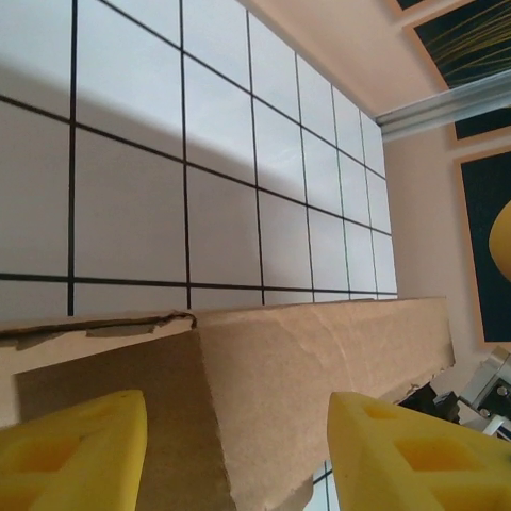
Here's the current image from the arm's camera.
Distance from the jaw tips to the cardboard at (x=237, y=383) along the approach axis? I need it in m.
Roughly 0.015 m

